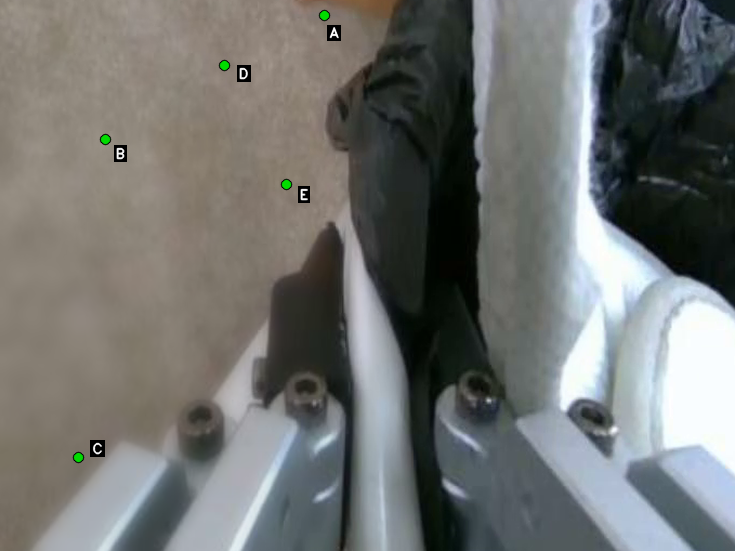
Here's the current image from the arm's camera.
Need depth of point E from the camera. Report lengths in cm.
57.8
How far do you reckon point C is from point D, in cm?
36.1
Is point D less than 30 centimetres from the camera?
No.
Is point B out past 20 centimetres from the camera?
Yes.
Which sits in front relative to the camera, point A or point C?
point C
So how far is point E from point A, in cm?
24.1
